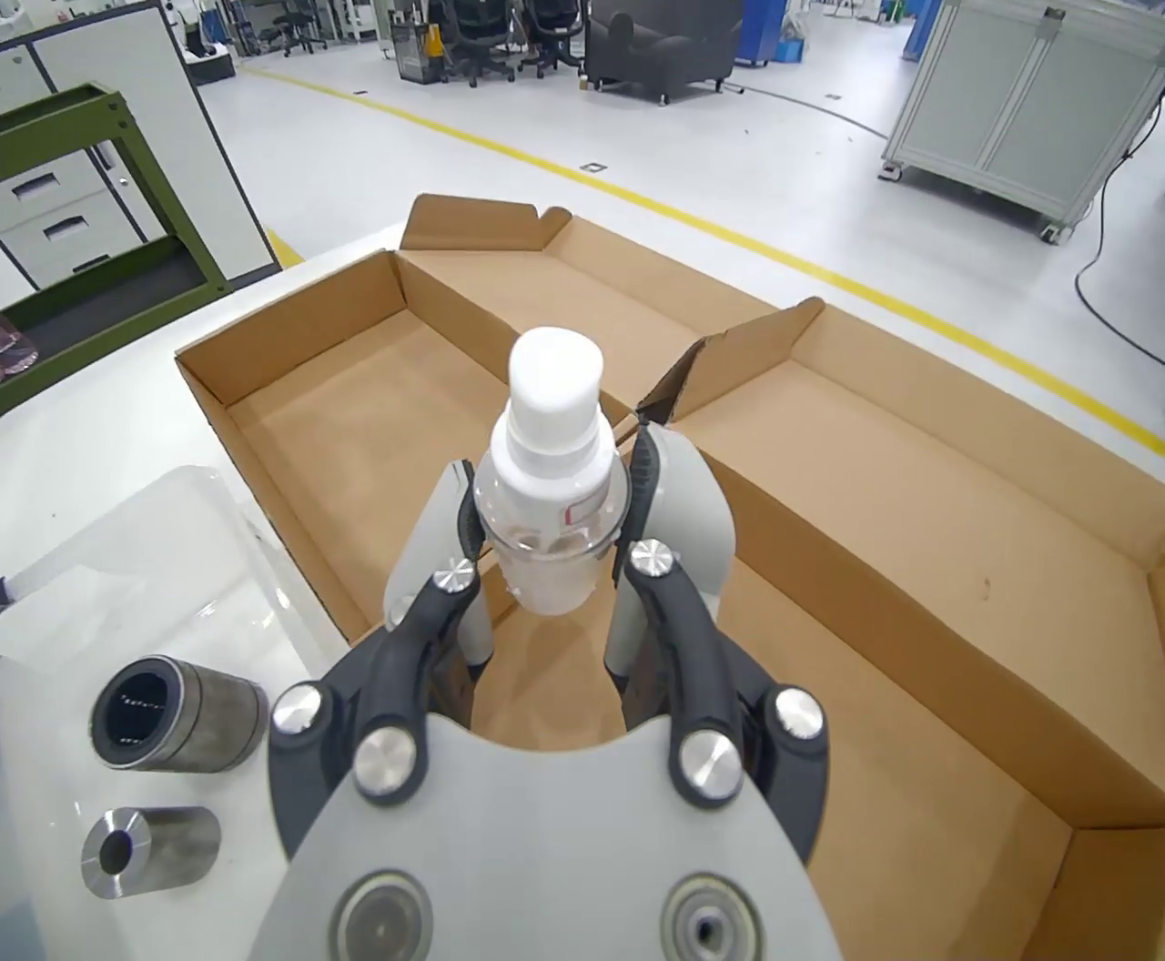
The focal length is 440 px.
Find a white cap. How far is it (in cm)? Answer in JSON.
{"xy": [552, 415], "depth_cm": 7.6}
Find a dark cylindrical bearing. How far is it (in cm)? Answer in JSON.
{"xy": [200, 719], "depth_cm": 19.9}
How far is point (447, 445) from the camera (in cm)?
35.5
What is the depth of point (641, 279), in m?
0.473
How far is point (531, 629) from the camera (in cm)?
26.9
